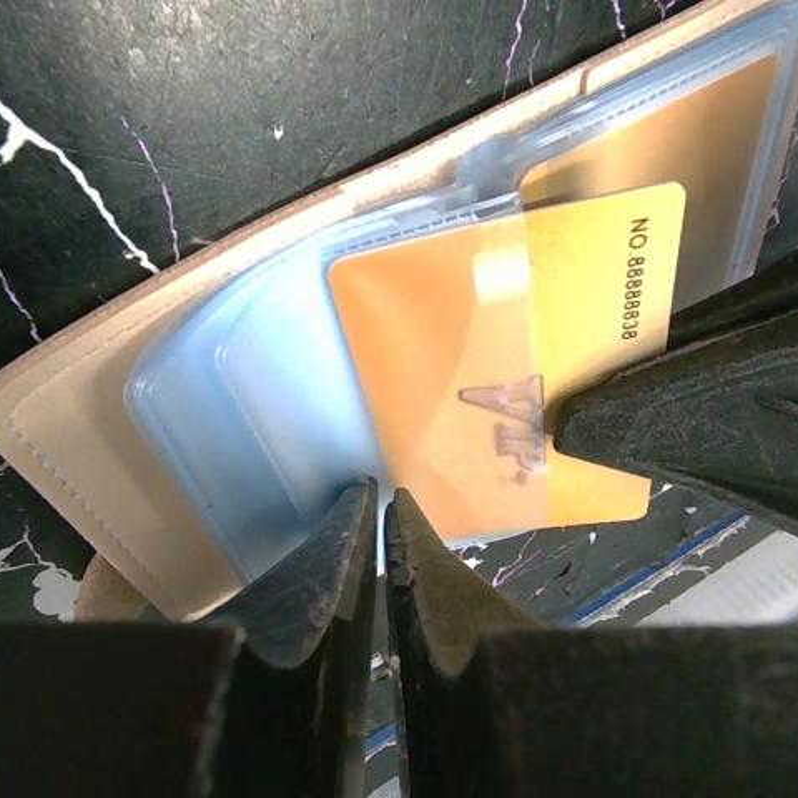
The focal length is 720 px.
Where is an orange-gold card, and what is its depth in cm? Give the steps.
Position in the image: (496, 311)
Edges: (370, 407), (662, 348)
Size in the image = sqrt((662 - 370)^2 + (407 - 348)^2) = 298 px
True size ≈ 5.3 cm
Distance = focal length * true size / size in the image = 720 * 5.3 / 298 = 12.8 cm
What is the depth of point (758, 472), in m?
0.131
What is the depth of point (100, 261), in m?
0.091
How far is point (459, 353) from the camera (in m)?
0.122
